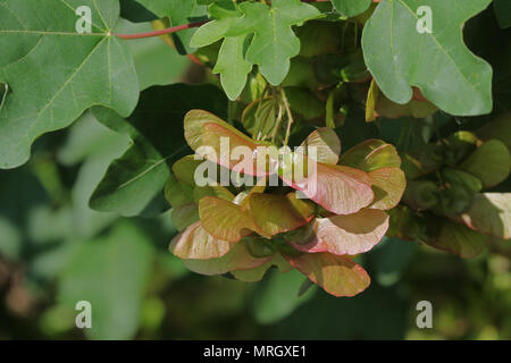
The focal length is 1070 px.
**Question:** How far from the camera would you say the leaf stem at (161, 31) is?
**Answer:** 11.8 inches

